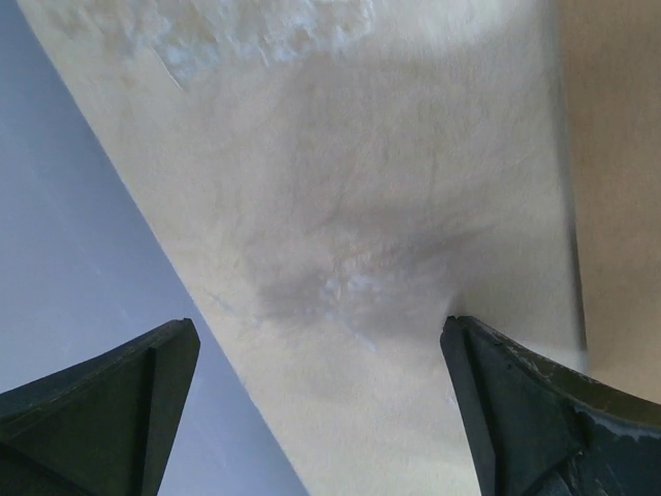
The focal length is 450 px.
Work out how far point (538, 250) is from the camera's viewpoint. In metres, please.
The camera is 0.127 m from point (538, 250).
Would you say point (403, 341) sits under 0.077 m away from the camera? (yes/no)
no
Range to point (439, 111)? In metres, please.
Around 0.120 m.
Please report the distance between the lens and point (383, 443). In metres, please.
The depth is 0.198 m.
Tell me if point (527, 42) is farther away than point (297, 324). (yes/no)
no
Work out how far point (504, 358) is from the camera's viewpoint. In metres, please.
Roughly 0.105 m from the viewpoint.
